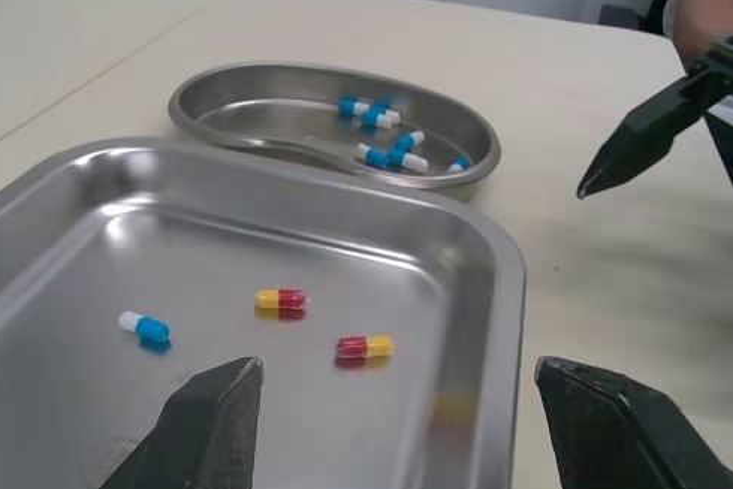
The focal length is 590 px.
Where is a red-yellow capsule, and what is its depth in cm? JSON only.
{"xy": [365, 346], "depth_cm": 21.7}
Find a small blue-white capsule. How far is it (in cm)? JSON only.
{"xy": [148, 328], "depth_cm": 21.4}
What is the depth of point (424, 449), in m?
0.187
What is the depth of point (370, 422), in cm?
20.1
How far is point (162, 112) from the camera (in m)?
0.364
